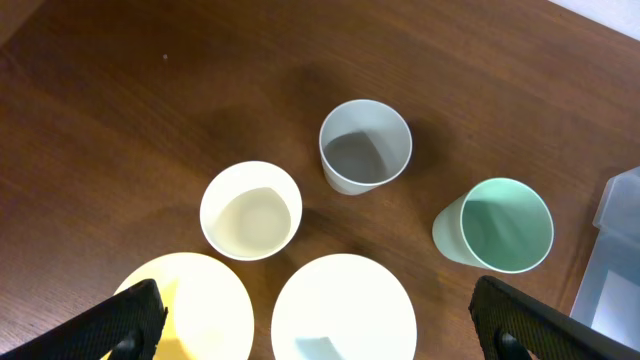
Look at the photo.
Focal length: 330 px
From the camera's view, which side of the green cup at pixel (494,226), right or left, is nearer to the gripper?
left
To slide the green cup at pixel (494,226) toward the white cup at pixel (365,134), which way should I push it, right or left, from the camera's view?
left
